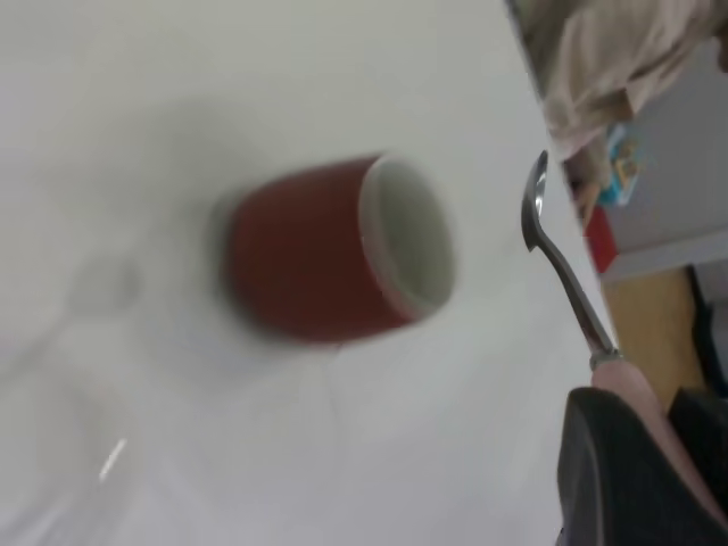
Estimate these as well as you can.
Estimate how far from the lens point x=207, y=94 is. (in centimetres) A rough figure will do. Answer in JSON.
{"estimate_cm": 35}
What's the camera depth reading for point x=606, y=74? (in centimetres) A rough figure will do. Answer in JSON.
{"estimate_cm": 94}
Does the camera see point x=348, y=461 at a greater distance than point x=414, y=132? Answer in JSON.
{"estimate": false}
